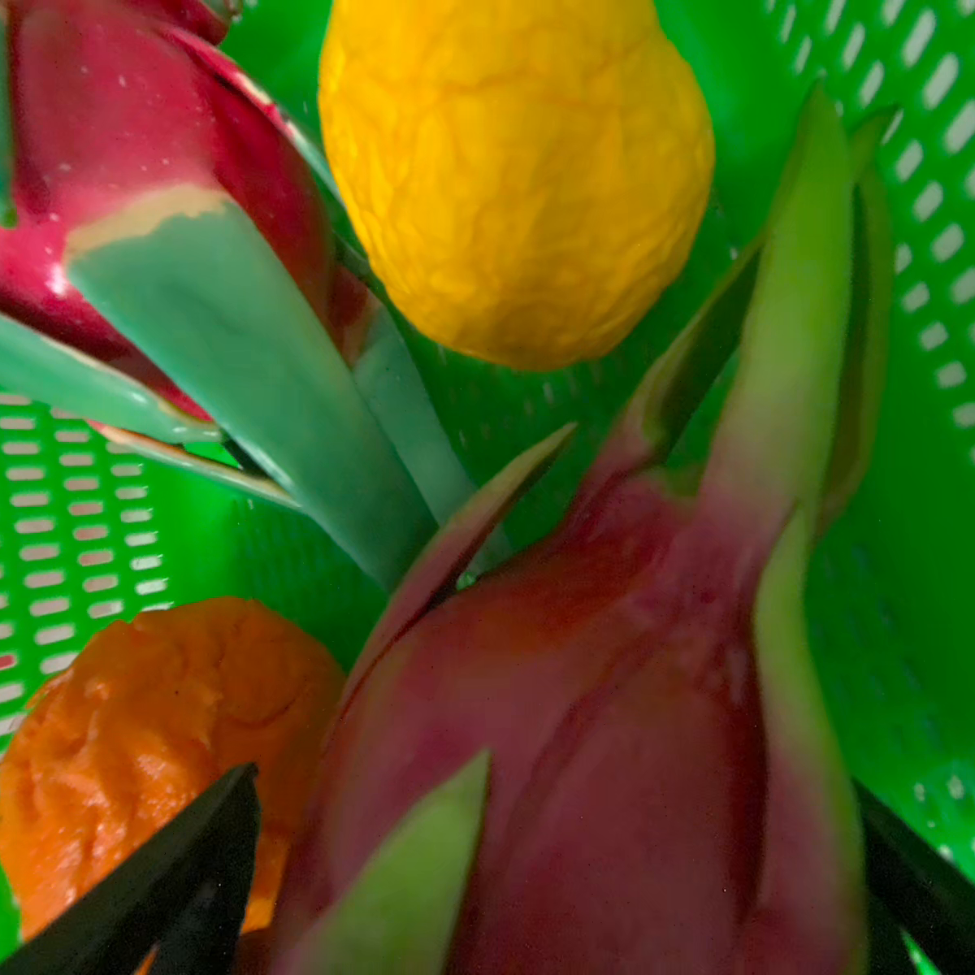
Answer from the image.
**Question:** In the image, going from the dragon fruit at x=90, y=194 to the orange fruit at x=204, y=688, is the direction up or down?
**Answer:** Down

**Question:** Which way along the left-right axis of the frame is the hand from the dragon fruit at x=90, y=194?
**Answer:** Right

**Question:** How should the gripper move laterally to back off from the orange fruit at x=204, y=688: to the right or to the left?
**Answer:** Right

